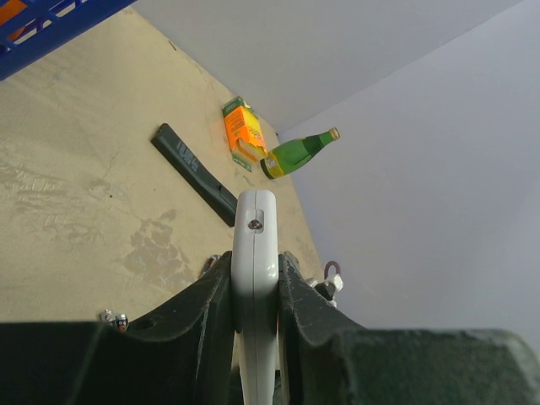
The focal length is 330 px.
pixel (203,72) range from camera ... 0.685m.
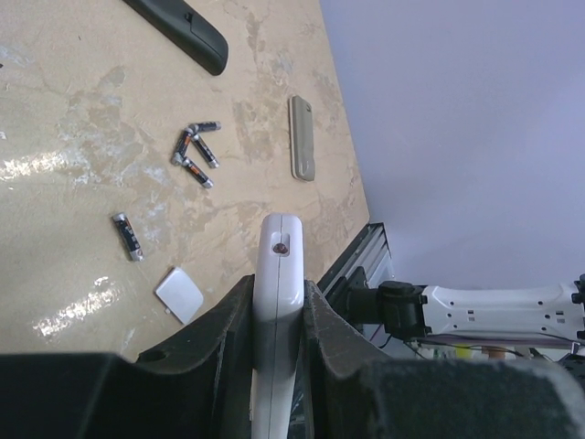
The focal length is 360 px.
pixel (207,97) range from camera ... 0.403m.
